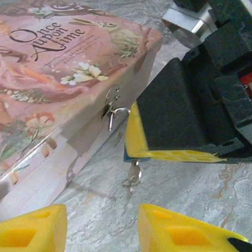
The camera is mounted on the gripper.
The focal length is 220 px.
The sideways correction needed to align the end effector with the pink floral box at <18, 95> is 6 centimetres left.
Projected onto the approach axis, the distance from the fingertips to the pink floral box at <18, 95> comes to 8 centimetres.
In this camera frame, the fingers aim at the pink floral box at <18, 95> once they move up.
